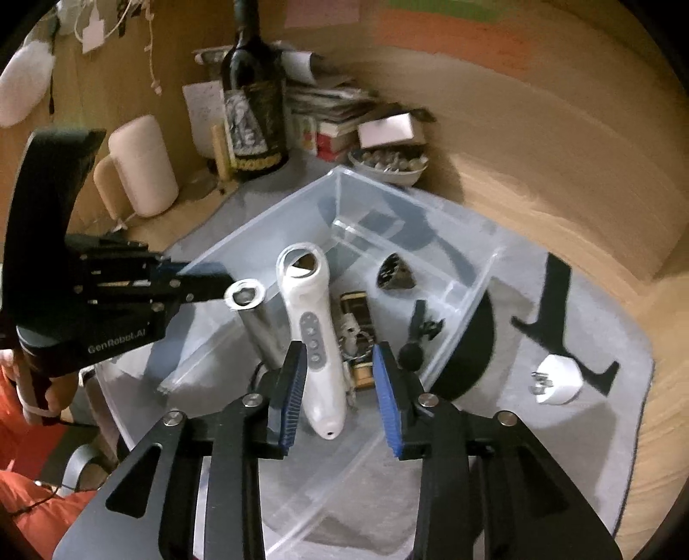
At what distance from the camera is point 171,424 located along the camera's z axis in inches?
2.45

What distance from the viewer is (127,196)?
0.305 meters

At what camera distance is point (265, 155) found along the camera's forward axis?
0.290 meters

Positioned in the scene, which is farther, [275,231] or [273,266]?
[273,266]

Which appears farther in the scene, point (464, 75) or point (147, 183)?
point (147, 183)

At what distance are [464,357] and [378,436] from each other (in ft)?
0.313

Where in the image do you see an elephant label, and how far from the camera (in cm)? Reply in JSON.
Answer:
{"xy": [254, 116], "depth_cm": 24.6}

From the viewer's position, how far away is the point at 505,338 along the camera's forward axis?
0.205 meters

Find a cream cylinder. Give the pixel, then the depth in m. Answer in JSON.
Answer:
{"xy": [144, 166], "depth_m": 0.267}

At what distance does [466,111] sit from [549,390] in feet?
1.098

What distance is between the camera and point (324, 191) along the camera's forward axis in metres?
0.228

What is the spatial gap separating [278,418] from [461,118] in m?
0.380

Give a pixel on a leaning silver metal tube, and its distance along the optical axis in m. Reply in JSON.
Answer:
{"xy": [254, 318], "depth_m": 0.112}

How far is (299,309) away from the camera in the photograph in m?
0.192

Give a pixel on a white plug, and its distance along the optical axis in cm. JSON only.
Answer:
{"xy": [558, 379], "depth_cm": 15.0}

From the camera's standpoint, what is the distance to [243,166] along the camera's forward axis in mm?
298

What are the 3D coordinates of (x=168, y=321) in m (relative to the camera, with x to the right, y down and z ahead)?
(-0.089, 0.018, 0.118)

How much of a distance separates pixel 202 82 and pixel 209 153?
137 mm

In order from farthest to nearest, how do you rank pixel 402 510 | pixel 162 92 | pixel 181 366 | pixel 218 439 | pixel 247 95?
pixel 162 92
pixel 247 95
pixel 181 366
pixel 402 510
pixel 218 439

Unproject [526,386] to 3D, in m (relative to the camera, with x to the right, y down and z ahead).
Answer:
(0.162, 0.086, 0.176)

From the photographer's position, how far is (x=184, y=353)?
193mm

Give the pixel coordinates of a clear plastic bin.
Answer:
(463, 297)
